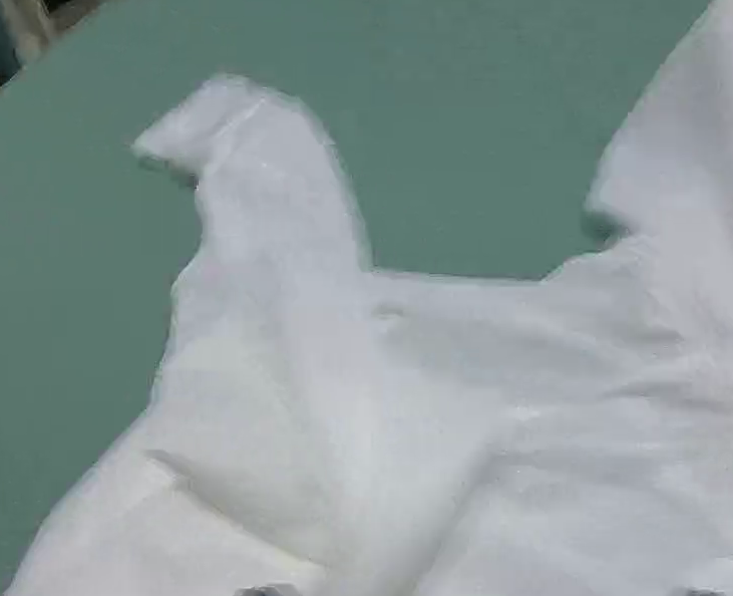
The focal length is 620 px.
how much further back is the spot at pixel (568, 237) compared to the spot at pixel (691, 469)
Measure in inches. Approximately 3.2 inches.
Give the pixel coordinates of the white garment. (668, 382)
